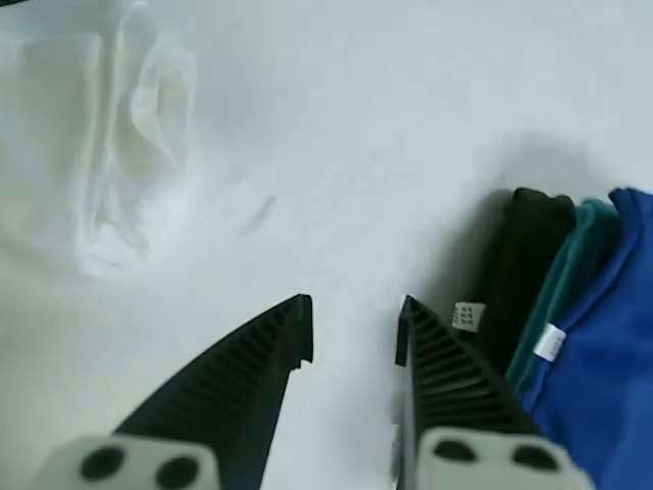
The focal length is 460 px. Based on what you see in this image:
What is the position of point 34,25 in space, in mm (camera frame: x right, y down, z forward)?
(-129, -94, 196)

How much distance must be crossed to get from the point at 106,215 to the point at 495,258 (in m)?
0.188

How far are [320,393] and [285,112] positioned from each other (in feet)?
0.457

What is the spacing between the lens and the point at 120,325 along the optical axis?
0.679ft

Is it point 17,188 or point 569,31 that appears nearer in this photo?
point 17,188

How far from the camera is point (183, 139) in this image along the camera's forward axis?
0.695 feet

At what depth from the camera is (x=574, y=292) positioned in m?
0.201

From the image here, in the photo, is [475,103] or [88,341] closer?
[88,341]

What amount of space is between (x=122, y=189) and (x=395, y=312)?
143 millimetres

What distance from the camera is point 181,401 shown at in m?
0.089

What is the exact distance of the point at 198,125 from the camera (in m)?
0.213

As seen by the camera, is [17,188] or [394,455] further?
[394,455]

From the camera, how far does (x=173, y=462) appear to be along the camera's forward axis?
7.2 cm

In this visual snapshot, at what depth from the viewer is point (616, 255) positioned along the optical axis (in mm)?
187

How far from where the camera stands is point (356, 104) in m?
0.231

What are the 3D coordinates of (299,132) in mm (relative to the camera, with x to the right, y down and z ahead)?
(-18, -55, 225)

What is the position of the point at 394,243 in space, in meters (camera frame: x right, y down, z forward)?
(0.030, -0.001, 0.237)

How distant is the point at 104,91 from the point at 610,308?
23.2 centimetres

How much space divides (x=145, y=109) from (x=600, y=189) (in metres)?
0.247

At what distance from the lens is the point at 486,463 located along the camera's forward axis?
2.83 inches

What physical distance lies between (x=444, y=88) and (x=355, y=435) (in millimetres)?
185
